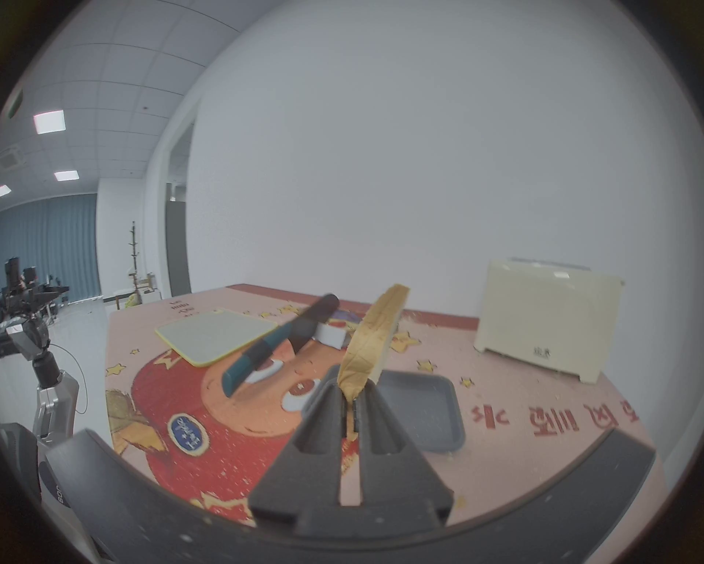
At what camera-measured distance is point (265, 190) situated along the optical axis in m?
0.720

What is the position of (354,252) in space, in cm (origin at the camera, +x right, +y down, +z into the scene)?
(0.9, -9.0, 57.9)

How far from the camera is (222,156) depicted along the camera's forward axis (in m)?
0.865

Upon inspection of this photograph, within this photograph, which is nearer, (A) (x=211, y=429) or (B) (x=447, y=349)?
(A) (x=211, y=429)

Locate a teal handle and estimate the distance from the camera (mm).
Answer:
(276, 343), 235 mm

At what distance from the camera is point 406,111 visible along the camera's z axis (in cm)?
42.5

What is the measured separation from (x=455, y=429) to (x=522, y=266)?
248mm

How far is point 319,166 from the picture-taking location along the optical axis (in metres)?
0.584

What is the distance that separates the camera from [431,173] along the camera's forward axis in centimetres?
43.8

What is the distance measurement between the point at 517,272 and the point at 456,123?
1.416ft

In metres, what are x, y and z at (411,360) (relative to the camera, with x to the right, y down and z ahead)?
(0.095, 0.125, 0.280)

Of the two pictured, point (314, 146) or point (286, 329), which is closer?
point (286, 329)

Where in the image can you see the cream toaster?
[546,315]

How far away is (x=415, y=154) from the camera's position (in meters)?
0.444

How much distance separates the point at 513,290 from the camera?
24.0 centimetres

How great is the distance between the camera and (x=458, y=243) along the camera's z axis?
439mm

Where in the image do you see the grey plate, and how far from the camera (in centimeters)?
[421,408], 17.7 centimeters

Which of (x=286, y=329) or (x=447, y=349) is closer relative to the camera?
(x=286, y=329)

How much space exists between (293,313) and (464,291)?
45.0 cm

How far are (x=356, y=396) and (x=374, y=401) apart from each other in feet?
0.035
